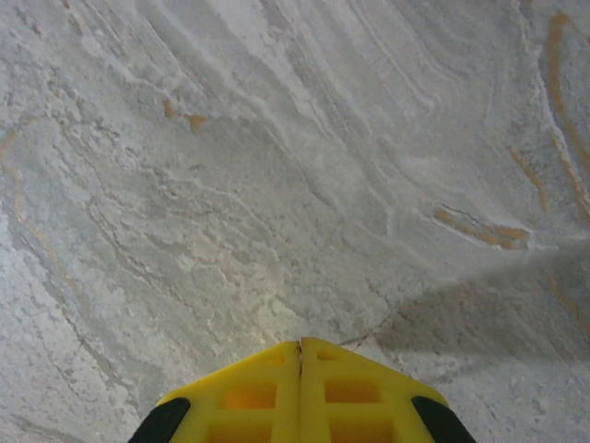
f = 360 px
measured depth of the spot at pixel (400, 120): 3.4in
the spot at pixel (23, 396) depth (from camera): 4.6in
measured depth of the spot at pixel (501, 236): 3.5in
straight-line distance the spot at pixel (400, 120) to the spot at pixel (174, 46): 2.3in
